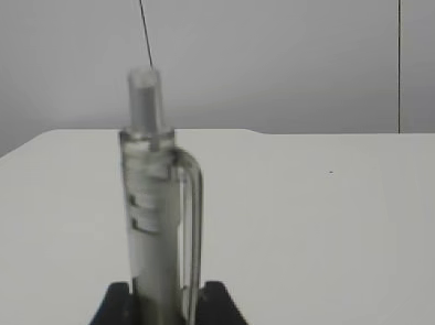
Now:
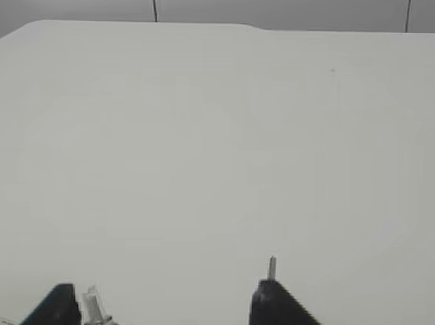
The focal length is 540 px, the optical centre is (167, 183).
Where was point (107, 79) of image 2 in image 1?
[118, 183]
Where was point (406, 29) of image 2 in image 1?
[399, 126]
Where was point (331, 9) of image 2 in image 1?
[326, 109]
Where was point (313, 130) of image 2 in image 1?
[317, 227]
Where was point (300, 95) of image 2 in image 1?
[303, 192]
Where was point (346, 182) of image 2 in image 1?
[353, 278]
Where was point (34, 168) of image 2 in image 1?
[50, 274]
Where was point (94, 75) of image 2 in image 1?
[105, 180]
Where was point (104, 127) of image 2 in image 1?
[116, 230]
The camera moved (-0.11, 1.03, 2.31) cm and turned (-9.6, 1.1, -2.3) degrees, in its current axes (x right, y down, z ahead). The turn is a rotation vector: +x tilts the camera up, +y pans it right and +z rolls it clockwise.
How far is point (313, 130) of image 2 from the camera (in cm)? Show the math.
Match in image 1: (317, 227)
Lens distortion: small
Corrected for the turn = (317, 227) rotated by (9.6, -1.1, 2.3) degrees = (306, 142)
Disparity in y = 142 - 130 = 12 px
Pixels from centre = 142 - 183 = -41 px
Depth = (focal length * move down - pixels from centre * move ahead) / disparity = (540 * 1.03 - (-41) * 2.31) / 12 = (556.2 - (-94.71)) / 12 = 650.91 / 12 = 54.2 cm
